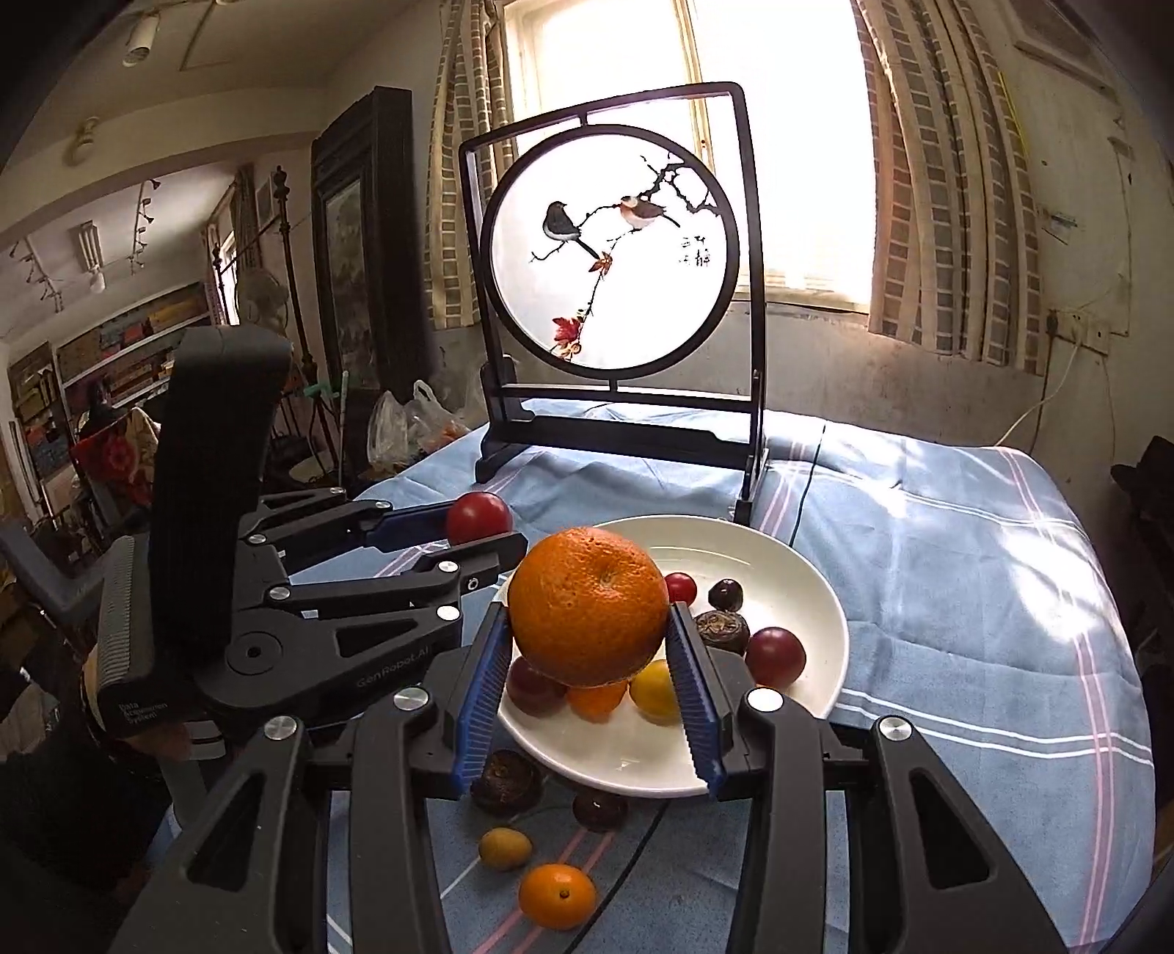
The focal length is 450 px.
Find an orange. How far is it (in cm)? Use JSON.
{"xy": [588, 597], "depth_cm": 11.0}
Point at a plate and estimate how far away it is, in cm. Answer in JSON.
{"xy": [633, 756], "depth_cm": 23.4}
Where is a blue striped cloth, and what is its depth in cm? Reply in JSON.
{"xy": [960, 564], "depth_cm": 32.5}
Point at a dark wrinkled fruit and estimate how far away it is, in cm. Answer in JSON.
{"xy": [507, 787], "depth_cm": 21.0}
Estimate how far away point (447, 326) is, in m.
1.195
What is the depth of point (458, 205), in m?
1.074
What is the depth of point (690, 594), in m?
0.326
